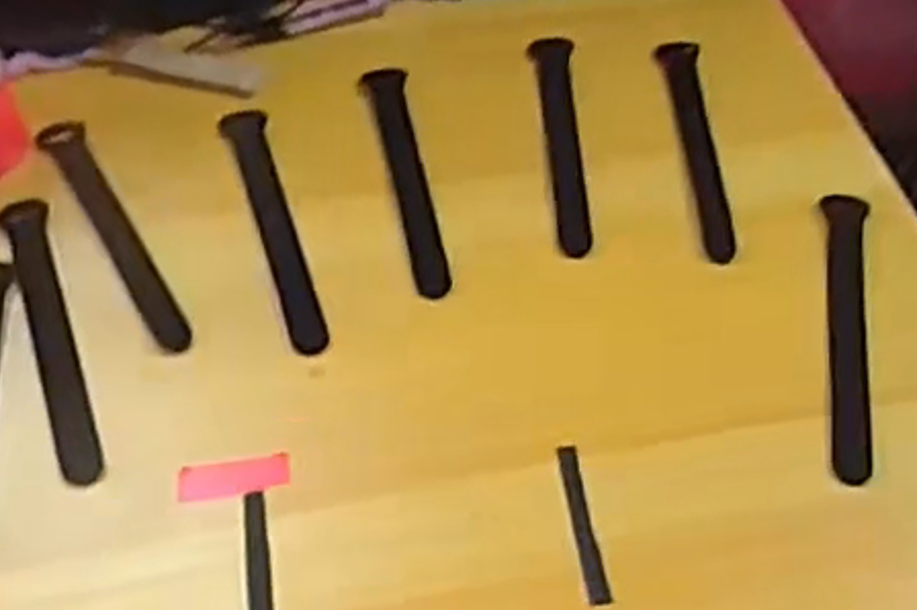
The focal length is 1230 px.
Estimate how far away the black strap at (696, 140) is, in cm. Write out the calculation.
Edges: (675, 43), (720, 265)
Physical size ≈ 13.0 cm
Size in pixels = √((720 − 675)² + (265 − 43)²) = 227 px
Depth = focal length × physical size / size in pixels = 1230 × 13.0 / 227 = 70.4 cm
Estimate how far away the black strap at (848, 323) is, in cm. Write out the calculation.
Edges: (844, 194), (851, 488)
Physical size ≈ 14.7 cm
Size in pixels = √((851 − 844)² + (488 − 194)²) = 294 px
Depth = focal length × physical size / size in pixels = 1230 × 14.7 / 294 = 61.5 cm
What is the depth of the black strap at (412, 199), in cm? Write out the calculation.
Edges: (380, 68), (433, 300)
Physical size ≈ 13.2 cm
Size in pixels = √((433 − 380)² + (300 − 68)²) = 238 px
Depth = focal length × physical size / size in pixels = 1230 × 13.2 / 238 = 68.2 cm
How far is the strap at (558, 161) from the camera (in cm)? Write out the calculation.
Edges: (549, 38), (573, 259)
Physical size ≈ 12.8 cm
Size in pixels = √((573 − 549)² + (259 − 38)²) = 222 px
Depth = focal length × physical size / size in pixels = 1230 × 12.8 / 222 = 70.9 cm
